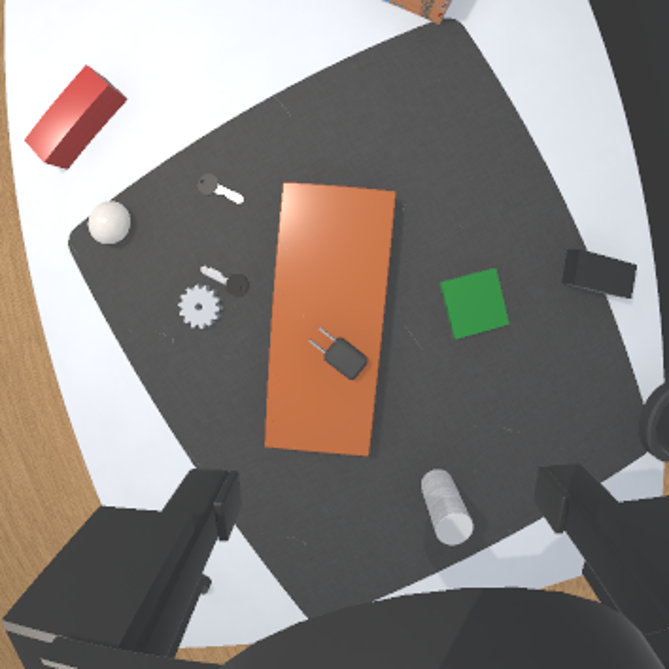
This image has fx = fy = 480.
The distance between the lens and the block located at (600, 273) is 390 millimeters.
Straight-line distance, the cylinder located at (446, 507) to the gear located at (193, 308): 279 millimeters.
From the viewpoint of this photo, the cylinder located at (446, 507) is 373 millimeters away.
